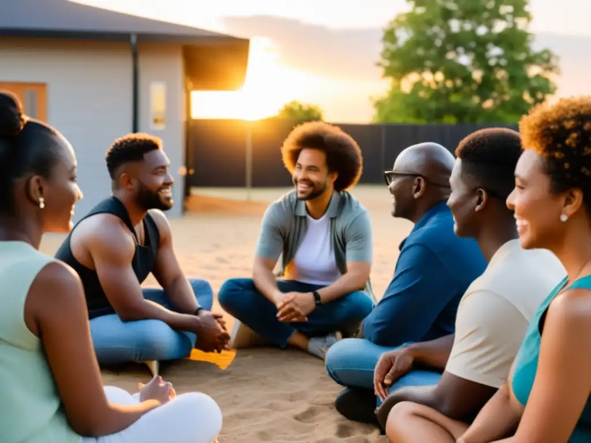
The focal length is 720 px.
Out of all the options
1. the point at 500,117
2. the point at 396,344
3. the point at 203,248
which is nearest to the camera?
the point at 396,344

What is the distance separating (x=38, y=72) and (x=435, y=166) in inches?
463

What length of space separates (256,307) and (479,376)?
8.49ft

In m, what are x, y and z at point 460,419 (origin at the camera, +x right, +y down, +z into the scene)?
(0.51, 0.61, 2.23)

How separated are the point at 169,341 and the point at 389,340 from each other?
53.8 inches

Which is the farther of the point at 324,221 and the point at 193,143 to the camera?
the point at 193,143

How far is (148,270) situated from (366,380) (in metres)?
1.50

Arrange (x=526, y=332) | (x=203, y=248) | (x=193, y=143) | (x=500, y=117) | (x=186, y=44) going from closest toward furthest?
(x=526, y=332) < (x=203, y=248) < (x=186, y=44) < (x=193, y=143) < (x=500, y=117)

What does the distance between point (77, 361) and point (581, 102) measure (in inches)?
53.5

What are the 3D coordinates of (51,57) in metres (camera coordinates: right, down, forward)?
(-4.52, -3.03, 13.30)

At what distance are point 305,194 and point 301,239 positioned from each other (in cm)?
31

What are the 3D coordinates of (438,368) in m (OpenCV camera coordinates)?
(0.58, 0.59, 2.91)

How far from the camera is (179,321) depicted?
13.1 ft

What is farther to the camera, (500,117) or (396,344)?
(500,117)

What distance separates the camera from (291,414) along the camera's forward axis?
3.46 metres

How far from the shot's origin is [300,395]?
3.76 metres

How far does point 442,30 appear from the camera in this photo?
121 ft

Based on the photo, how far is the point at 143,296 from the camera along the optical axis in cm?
451

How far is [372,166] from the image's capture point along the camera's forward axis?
27750mm

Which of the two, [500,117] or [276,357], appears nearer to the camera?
[276,357]

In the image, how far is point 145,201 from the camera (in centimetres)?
384

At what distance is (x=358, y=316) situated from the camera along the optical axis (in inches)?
179

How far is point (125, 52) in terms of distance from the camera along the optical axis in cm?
1344
